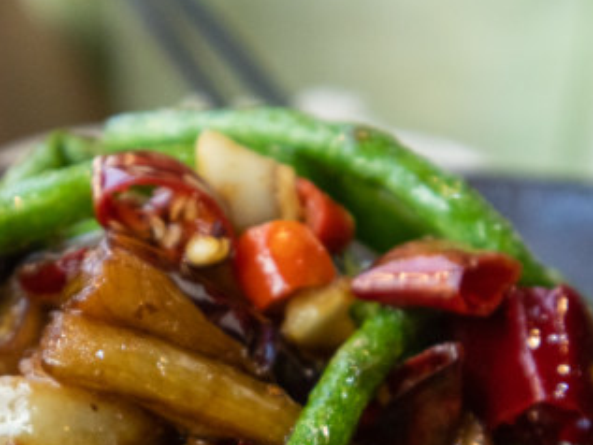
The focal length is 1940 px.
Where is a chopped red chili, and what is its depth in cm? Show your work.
Location: (438, 277)
Edges: (354, 277), (519, 277)
Size in pixels = 519 - 354 = 165 px
Actual size ≈ 2.3 cm
Depth = focal length * actual size / size in pixels = 1940 * 2.3 / 165 = 27.0 cm
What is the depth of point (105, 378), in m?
0.259
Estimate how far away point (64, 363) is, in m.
0.259
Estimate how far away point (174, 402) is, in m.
0.261
